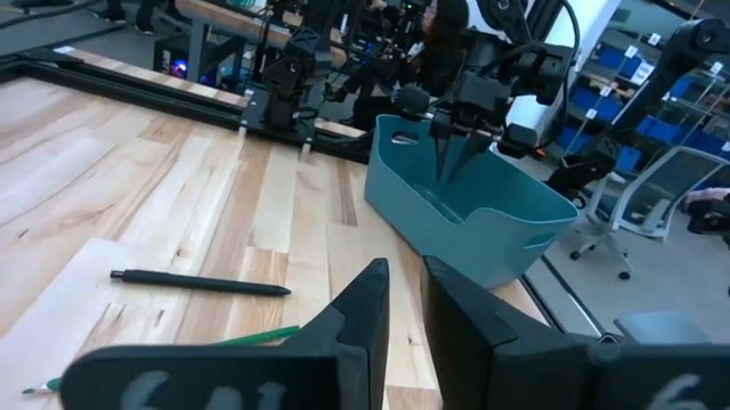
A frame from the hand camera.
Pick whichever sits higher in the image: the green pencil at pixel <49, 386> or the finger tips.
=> the finger tips
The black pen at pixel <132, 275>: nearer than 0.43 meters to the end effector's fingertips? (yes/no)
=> yes
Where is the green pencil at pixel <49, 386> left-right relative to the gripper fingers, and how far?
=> 200 millimeters to the left
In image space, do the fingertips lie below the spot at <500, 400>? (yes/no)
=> no
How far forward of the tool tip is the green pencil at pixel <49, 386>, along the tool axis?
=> 71 millimeters
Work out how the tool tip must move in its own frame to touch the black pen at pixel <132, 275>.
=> 205 millimeters to the left, 99 millimeters down and 167 millimeters forward
